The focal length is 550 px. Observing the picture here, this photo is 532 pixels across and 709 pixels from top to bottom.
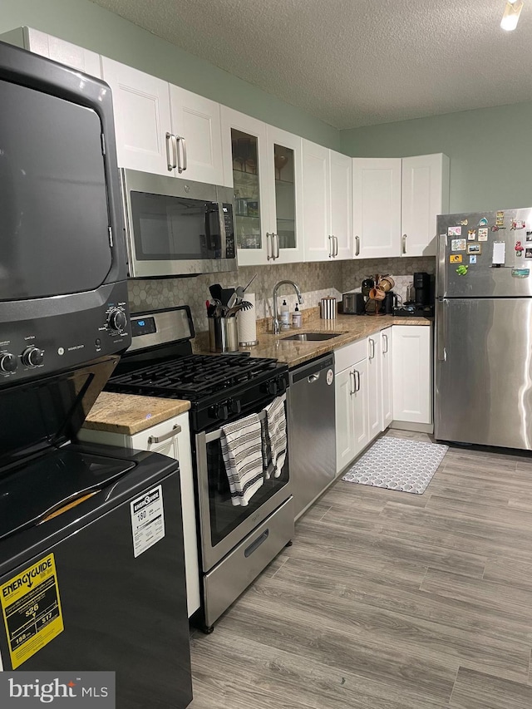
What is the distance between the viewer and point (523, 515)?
302cm

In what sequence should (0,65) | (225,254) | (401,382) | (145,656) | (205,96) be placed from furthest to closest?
(401,382) > (205,96) > (225,254) > (145,656) > (0,65)

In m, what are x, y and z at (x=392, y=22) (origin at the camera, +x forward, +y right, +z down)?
(2.76, 0.63, -1.66)

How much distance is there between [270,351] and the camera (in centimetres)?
308

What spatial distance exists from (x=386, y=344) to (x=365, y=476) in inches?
42.9

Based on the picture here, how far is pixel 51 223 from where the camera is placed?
1.20 metres

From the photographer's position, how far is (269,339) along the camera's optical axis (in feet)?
11.8

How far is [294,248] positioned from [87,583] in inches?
101

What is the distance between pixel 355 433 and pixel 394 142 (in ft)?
8.66

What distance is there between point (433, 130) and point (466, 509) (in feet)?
10.2

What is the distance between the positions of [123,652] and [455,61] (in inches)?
139

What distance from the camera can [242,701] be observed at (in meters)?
1.81

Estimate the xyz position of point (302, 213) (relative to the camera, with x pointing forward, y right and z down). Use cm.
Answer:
(355, 24, -91)

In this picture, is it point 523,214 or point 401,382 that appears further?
point 401,382

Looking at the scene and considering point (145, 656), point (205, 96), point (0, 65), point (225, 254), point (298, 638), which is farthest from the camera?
point (205, 96)

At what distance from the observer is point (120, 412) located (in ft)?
6.17

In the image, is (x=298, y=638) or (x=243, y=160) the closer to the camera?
(x=298, y=638)

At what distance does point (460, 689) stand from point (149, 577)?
1.14m

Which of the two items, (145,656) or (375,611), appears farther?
(375,611)

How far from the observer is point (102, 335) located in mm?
1373

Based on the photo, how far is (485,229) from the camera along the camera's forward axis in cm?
370

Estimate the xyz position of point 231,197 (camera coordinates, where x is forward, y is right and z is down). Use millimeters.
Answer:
(2645, -165, -750)

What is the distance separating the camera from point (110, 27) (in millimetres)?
2590
